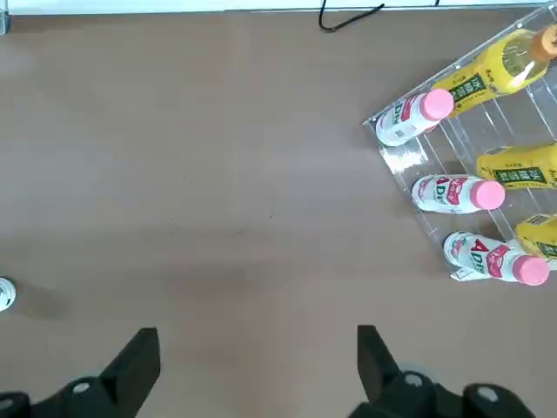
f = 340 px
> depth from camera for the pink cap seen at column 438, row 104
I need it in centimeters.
43.7 cm
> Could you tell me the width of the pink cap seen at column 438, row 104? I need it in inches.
1.7 in
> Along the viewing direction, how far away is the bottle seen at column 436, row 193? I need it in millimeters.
539 mm
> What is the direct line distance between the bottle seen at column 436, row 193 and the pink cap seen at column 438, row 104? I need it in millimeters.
158 mm
